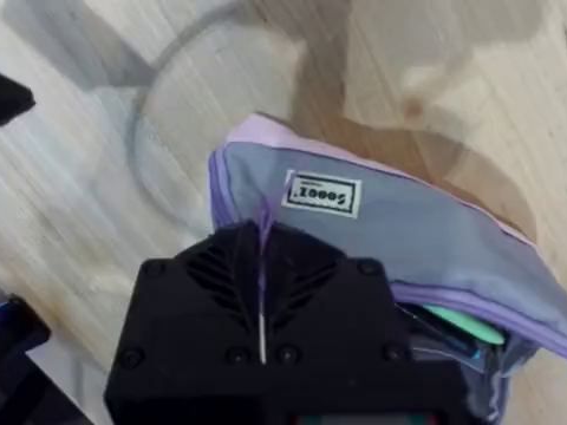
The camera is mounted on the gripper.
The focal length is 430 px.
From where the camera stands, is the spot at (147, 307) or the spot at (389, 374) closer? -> the spot at (389, 374)
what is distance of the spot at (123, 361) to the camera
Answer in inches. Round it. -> 5 inches
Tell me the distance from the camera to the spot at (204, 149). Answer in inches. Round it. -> 11 inches
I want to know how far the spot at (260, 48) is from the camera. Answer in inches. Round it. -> 10 inches
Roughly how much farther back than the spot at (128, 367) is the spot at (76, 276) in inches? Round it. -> 8 inches
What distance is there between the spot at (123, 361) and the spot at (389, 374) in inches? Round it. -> 3 inches
